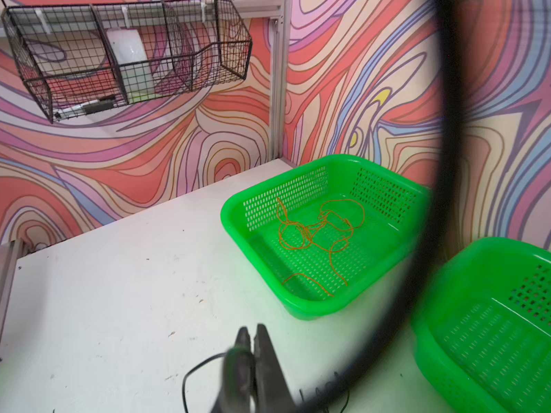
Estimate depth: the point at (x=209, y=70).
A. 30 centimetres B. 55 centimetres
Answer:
B
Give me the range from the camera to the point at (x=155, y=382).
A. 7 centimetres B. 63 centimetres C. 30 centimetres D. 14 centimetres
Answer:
C
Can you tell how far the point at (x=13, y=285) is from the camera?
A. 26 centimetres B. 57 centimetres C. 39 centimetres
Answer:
C
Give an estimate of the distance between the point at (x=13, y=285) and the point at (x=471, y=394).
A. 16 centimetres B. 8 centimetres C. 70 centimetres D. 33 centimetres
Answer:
C
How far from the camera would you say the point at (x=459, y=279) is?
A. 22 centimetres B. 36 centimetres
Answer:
B
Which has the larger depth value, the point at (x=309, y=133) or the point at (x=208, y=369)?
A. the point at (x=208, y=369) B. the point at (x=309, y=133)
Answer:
B
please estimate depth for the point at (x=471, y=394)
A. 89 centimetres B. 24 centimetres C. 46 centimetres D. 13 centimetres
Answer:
B
